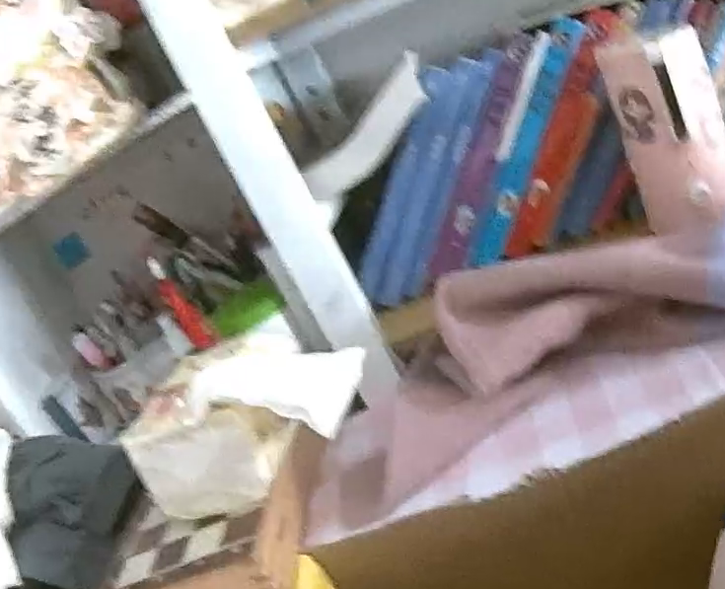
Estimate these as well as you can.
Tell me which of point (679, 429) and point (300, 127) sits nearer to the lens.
point (679, 429)
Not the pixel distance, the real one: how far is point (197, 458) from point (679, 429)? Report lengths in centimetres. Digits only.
30.9
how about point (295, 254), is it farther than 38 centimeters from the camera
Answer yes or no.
Yes.
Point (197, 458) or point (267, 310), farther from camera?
point (267, 310)
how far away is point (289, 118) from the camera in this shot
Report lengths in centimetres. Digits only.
73.2
